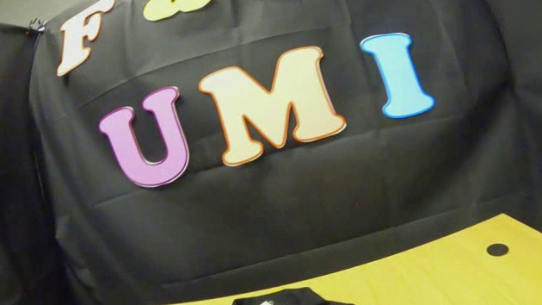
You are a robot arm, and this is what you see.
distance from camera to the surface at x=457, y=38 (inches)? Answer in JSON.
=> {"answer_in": 28.8}
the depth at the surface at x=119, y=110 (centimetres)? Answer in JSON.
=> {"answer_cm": 80.8}
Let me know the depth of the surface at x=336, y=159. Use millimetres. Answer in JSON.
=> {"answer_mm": 781}
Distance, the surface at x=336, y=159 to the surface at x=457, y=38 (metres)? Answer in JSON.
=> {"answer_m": 0.632}
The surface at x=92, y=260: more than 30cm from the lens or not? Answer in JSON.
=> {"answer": true}
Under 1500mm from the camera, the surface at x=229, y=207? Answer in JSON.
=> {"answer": true}
